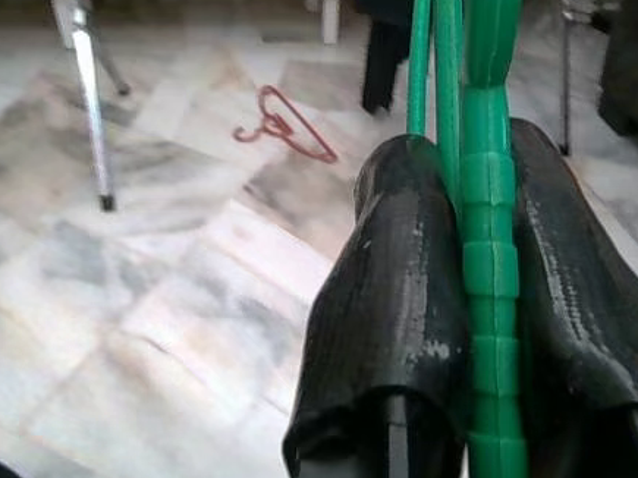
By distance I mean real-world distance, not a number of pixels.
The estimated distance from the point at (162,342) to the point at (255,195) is 376mm.
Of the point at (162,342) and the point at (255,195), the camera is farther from the point at (255,195).
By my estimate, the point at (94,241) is 1123mm from the camera.
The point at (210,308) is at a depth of 1017mm.
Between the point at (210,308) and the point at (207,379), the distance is 131mm.
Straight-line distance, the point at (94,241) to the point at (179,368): 332mm.
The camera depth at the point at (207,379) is 927mm.
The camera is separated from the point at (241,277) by 1068mm.
